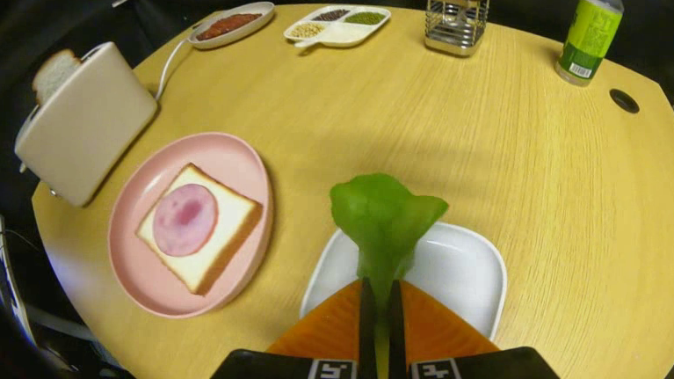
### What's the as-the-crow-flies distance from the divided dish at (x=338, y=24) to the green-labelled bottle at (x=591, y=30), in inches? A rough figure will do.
About 15 in apart.

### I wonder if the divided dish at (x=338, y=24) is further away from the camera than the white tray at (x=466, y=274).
Yes.

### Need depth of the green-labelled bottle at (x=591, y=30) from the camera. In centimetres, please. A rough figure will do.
Estimated at 19 cm.

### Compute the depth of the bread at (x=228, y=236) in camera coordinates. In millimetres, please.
It's roughly 228 mm from the lens.

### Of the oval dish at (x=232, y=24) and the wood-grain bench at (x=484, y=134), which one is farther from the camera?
The oval dish is the farther one.

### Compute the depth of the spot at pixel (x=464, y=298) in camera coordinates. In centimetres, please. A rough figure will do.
18 cm from the camera.

